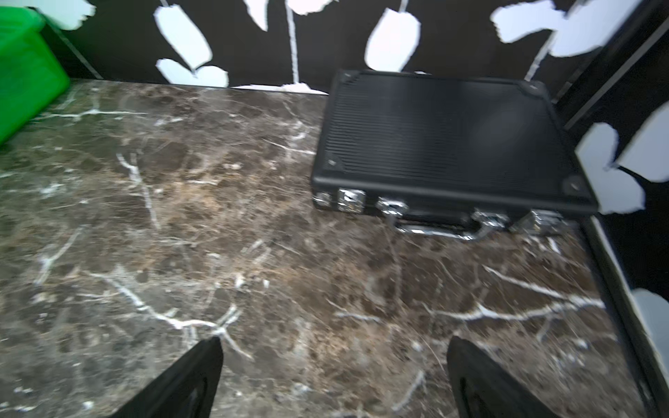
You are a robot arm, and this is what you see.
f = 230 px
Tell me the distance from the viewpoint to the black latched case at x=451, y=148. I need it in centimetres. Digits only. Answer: 27.4
